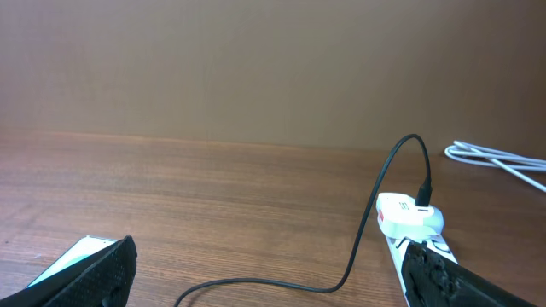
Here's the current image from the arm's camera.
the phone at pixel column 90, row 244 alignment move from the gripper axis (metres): left by 0.223, down by 0.171
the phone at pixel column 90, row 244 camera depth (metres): 0.338
